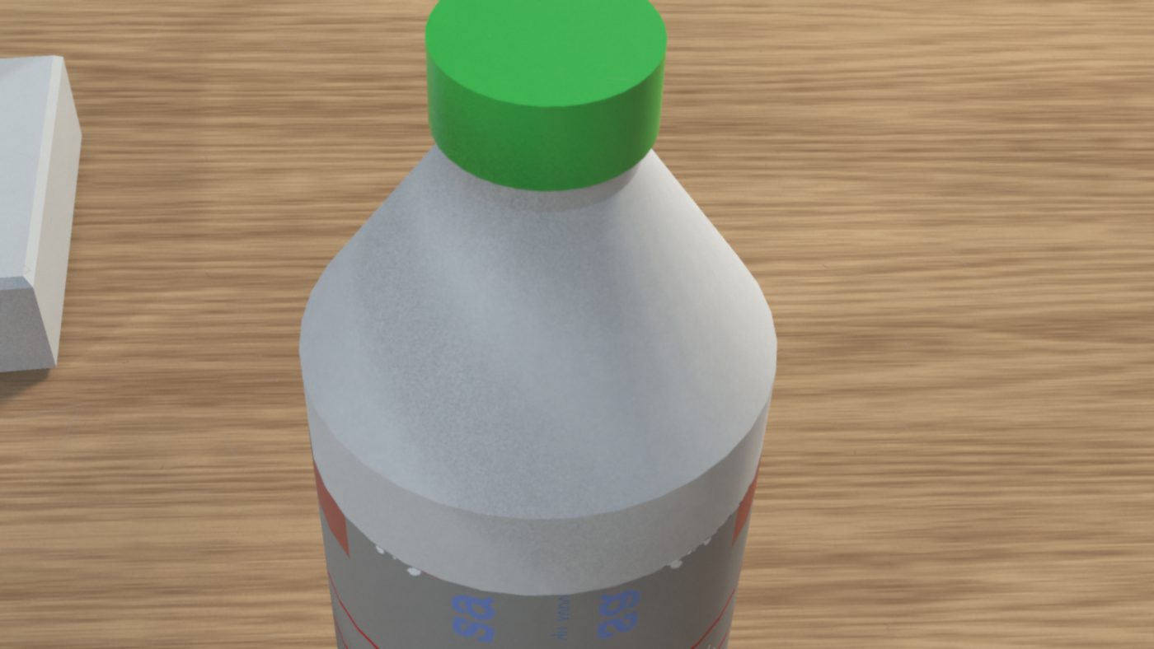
From the camera, how far is the bottle near (537,360)? Answer: Maybe 0.204 meters.
Work out how far the surface at (768,460) is from the camera's viewpoint. Answer: Looks like 0.375 meters.
Guess how far the surface at (412,459) is from the lens. Answer: I'd estimate 0.211 meters.
